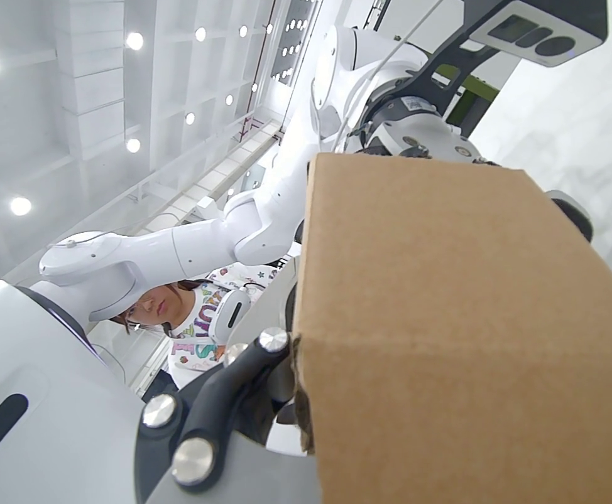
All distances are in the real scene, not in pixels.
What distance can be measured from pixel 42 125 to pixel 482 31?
4.682m

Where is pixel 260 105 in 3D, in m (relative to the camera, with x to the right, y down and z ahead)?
(-0.893, -2.884, 5.801)

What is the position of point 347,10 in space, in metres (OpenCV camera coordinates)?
(0.594, -3.598, 4.208)

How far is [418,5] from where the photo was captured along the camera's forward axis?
1034 millimetres

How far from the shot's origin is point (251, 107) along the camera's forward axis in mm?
5835

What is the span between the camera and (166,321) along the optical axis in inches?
31.79

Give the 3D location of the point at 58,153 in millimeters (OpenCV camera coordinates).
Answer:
(-3021, -1210, 3653)

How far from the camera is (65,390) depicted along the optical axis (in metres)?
0.338

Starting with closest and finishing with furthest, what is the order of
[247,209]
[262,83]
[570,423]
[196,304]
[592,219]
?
[570,423] < [592,219] < [247,209] < [196,304] < [262,83]

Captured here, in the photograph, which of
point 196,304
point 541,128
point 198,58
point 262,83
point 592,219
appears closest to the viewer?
point 592,219

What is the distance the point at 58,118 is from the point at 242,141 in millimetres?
2970

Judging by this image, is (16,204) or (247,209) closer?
(247,209)

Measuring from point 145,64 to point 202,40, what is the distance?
3.199 ft

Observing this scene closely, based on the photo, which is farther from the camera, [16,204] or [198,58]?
[198,58]

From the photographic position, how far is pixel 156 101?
4.303 metres

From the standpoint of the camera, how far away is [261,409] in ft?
0.252

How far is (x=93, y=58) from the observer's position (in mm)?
3429

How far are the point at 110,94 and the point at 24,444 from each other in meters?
4.779

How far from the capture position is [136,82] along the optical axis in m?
4.040

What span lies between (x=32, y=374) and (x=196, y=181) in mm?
5619

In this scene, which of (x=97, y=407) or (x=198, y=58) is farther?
(x=198, y=58)

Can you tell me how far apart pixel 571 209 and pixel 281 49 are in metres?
6.168

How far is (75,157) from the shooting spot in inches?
149.44
